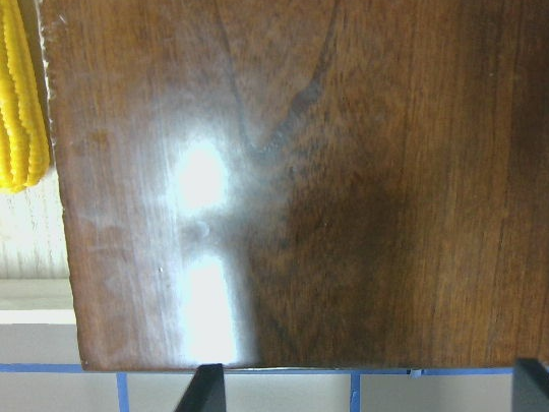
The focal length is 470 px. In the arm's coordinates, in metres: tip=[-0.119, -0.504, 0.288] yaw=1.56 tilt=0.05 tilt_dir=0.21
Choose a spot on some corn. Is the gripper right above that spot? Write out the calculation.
Corn: at (23, 138)
Going straight down, the gripper lands at: (351, 288)
Error right in the picture ≈ -0.192 m
Error up in the picture ≈ 0.081 m
Picture right, in the arm's axes = (cos(yaw), sin(yaw)) = (cos(1.56), sin(1.56)) = (0.011, 1.000)
Picture up, in the arm's axes = (-sin(yaw), cos(yaw)) = (-1.000, 0.011)
Move = error right × picture right + error up × picture up = -0.192 × (0.011, 1.000) + 0.081 × (-1.000, 0.011) = (-0.083, -0.191) m
New position = tip + move = (-0.119, -0.504) + (-0.083, -0.191) = (-0.202, -0.695) m
Distance to move = √((-0.083)² + (-0.191)²) = 0.208 m
Lined up (within 0.02 m)? 0.208 ≥ 0.02, so no
